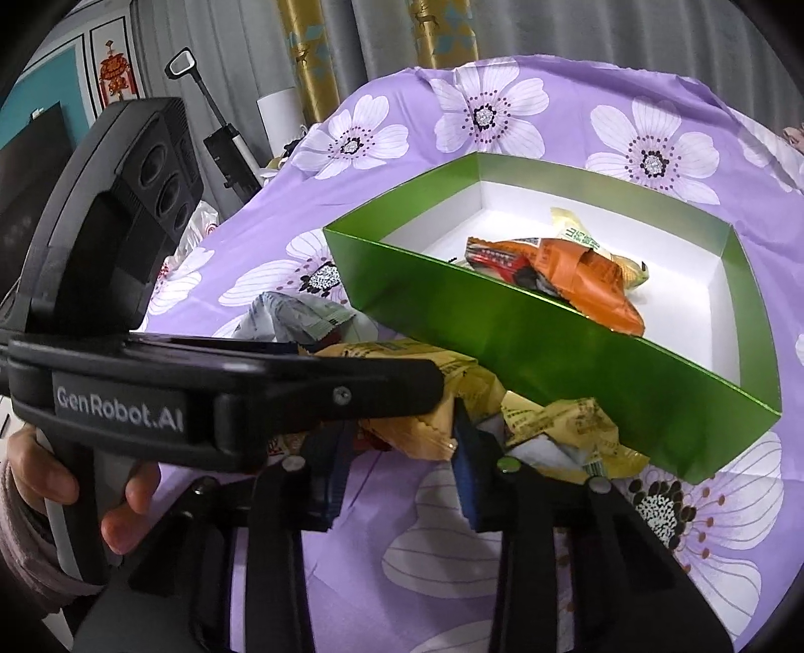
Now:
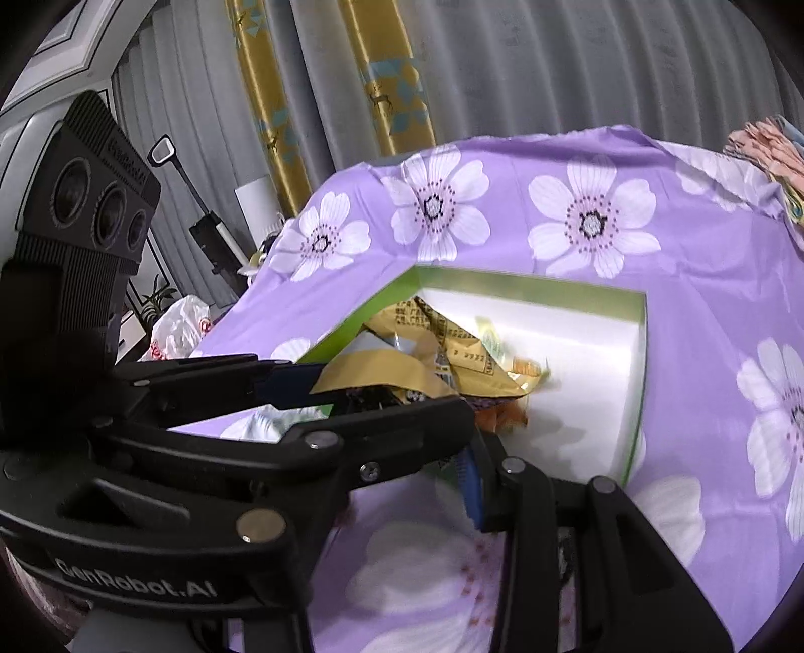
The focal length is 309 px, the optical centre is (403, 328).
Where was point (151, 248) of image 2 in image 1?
hidden
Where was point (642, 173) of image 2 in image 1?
[706, 129]
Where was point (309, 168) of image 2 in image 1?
[340, 81]
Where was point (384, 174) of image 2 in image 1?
[433, 76]
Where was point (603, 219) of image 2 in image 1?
[665, 161]
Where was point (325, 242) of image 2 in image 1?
[357, 145]
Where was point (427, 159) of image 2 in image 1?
[482, 69]
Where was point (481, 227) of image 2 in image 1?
[535, 145]
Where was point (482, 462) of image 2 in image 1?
on the gripper
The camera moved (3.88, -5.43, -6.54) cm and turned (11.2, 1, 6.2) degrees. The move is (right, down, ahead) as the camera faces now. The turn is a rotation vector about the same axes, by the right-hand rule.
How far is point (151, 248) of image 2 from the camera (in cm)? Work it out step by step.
In image 1: hidden, so can't triangulate
Depth by eye ≈ 177.2 cm
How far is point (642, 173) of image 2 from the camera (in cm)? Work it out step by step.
In image 1: (706, 129)
Lens distortion: too large to triangulate
Depth by eye ≈ 34.5 cm
